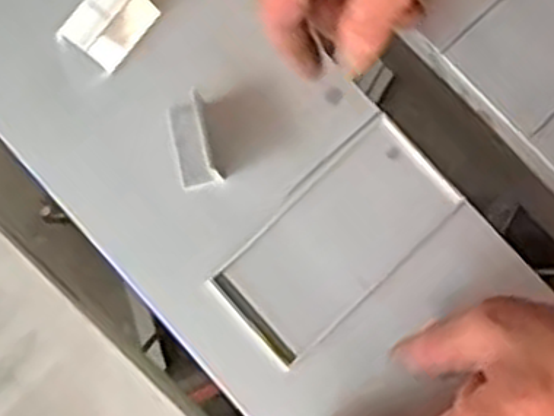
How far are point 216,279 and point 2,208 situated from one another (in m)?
0.82

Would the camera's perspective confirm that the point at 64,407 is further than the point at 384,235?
Yes

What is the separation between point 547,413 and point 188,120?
0.23 metres

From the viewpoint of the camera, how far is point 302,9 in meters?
0.45

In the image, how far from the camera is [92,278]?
4.140ft

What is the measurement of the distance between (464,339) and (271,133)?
153mm

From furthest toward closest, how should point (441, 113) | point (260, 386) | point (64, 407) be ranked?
point (441, 113), point (64, 407), point (260, 386)

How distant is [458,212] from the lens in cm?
49.2

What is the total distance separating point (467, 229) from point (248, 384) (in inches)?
5.17

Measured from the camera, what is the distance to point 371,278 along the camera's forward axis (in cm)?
49.6

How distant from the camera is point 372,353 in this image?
1.611 feet

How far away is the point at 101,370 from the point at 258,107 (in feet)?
0.60

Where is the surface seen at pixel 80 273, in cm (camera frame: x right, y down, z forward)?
(-24.1, 8.1, 125.3)

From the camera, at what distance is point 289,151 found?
1.647 ft

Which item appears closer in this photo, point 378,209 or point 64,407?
point 378,209

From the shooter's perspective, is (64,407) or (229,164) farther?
(64,407)

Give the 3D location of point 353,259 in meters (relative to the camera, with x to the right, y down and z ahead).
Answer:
(0.038, 0.025, 0.497)

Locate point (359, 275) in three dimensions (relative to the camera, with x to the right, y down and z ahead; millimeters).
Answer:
(41, 33, 496)

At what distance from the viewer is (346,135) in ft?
1.64

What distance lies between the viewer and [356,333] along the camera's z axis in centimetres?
49.1

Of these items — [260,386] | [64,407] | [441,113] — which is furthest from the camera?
[441,113]

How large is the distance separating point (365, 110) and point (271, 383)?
0.14 m

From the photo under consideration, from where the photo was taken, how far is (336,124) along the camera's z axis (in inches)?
19.68
